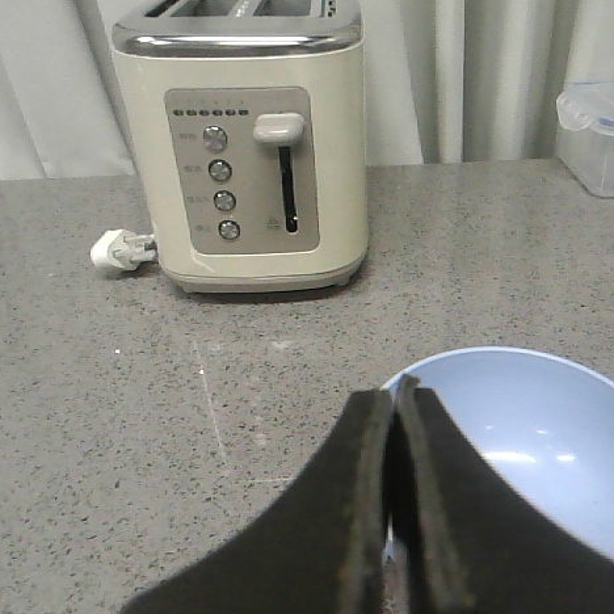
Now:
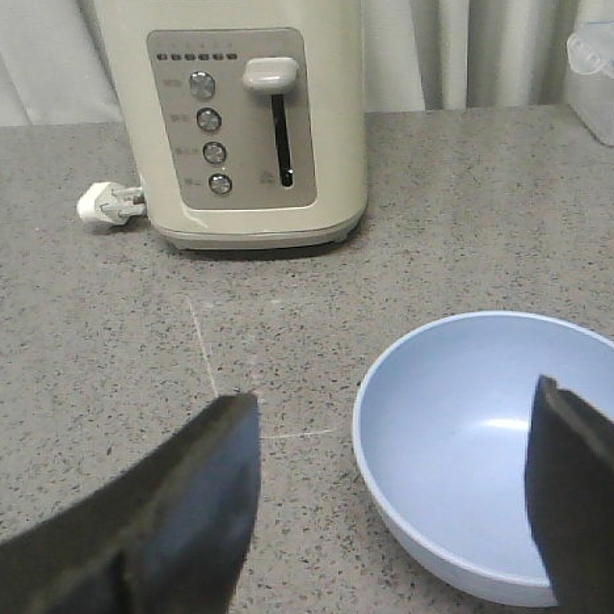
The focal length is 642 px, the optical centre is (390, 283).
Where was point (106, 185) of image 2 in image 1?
[119, 233]
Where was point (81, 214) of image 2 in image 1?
[94, 260]
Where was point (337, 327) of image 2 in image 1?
[339, 365]
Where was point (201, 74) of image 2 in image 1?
[214, 128]
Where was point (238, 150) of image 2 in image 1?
[246, 198]
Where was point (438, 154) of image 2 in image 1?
[436, 204]
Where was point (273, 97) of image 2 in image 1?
[281, 149]
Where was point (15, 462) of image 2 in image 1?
[25, 495]
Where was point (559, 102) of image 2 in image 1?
[550, 157]
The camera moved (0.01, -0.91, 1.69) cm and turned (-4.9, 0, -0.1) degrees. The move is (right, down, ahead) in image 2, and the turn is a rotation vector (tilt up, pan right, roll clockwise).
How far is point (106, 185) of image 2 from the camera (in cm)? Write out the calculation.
Match in image 1: (119, 233)
Lens distortion: small
Without the rotation = (119, 233) rotated by (4.9, 0, 0.1) degrees = (116, 177)
Disparity in x = 116 - 106 = 10 px
Pixels from centre = 116 - 390 = -274 px
Depth = (focal length * move right - pixels from centre * move ahead) / disparity = (642 * 0.01 - (-274) * 1.69) / 10 = (6.42 - (-463.06)) / 10 = 469.48 / 10 = 46.9 cm
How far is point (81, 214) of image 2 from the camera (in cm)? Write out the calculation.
Match in image 1: (94, 260)
Lens distortion: small
Without the rotation = (94, 260) rotated by (4.9, 0, 0.1) degrees = (92, 204)
Disparity in x = 92 - 81 = 11 px
Pixels from centre = 92 - 390 = -298 px
Depth = (focal length * move right - pixels from centre * move ahead) / disparity = (642 * 0.01 - (-298) * 1.69) / 11 = (6.42 - (-503.62)) / 11 = 510.04 / 11 = 46.4 cm
